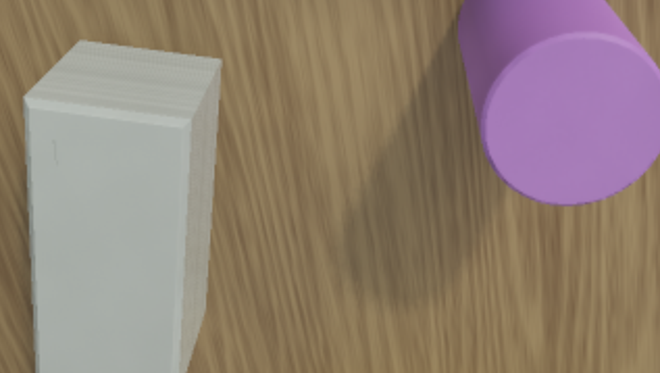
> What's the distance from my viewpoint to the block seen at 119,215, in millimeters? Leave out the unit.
174
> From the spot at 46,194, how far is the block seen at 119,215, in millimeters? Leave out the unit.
14
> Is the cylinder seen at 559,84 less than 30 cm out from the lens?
Yes
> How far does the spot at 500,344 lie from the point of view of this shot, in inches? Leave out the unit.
9.0
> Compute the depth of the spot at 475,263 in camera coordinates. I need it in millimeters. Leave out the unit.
217
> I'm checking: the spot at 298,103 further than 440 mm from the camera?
No
